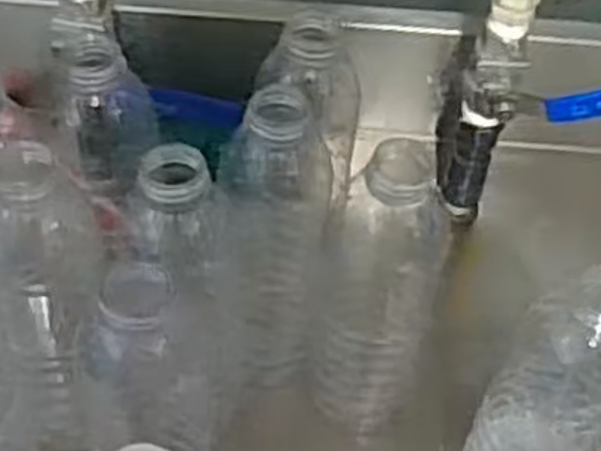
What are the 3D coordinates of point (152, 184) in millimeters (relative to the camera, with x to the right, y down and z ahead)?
(-66, -18, 457)

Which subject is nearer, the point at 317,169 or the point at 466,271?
the point at 317,169

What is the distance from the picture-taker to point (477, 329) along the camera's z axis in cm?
74.7

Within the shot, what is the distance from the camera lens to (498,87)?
1.988 feet

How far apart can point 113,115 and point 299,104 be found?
0.098m

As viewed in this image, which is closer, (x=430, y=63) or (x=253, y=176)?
(x=253, y=176)

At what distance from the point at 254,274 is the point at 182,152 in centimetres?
11.5

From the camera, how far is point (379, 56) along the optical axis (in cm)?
78.4

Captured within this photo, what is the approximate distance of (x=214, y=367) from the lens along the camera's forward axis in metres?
0.555

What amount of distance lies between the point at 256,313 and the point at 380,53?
29.0cm

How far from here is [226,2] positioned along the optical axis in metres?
0.724

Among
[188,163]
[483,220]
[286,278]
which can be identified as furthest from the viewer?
[483,220]

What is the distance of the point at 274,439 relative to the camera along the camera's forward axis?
730mm

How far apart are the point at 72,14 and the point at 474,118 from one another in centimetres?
25.4

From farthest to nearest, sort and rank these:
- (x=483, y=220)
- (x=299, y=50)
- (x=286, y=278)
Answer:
(x=483, y=220)
(x=286, y=278)
(x=299, y=50)

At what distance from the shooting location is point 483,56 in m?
0.610

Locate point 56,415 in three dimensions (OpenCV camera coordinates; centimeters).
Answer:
(-13.8, 10.7, 57.9)

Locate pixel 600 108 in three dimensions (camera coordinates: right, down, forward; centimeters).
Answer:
(17.1, -6.6, 58.4)

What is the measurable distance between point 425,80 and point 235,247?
12.22 inches

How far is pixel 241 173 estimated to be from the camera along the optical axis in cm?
50.2

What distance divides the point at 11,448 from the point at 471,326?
0.339m

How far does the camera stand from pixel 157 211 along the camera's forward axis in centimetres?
46.7

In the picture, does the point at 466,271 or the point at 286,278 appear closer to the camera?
the point at 286,278
